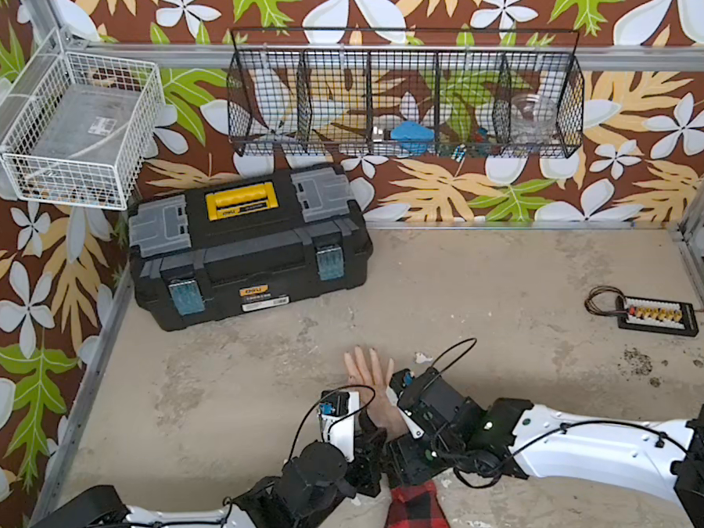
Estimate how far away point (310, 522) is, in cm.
68.7
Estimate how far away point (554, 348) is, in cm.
104.1
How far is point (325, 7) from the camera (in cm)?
90.4
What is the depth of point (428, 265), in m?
1.17
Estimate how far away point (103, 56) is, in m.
0.93
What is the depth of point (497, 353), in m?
1.05
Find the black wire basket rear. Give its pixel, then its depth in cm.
(345, 93), 99.5 cm
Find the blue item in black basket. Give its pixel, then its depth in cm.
(414, 138), 95.8 cm
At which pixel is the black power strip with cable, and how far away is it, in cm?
(658, 316), 107.0 cm
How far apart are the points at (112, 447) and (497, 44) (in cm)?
91.2
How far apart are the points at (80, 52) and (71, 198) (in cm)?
27.2
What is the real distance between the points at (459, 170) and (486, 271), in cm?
21.4
